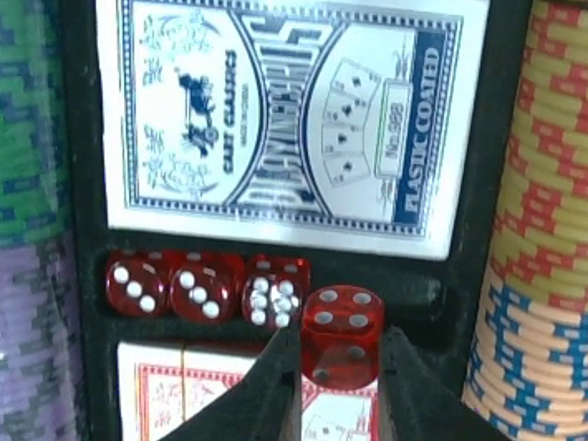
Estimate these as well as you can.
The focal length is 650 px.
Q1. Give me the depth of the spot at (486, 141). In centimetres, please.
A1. 15.8

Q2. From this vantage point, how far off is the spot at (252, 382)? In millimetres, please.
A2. 105

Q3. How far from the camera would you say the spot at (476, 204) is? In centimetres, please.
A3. 16.3

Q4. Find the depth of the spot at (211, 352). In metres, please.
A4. 0.187

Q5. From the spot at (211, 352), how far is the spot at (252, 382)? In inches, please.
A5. 3.3

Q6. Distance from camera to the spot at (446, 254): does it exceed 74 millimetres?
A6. Yes.

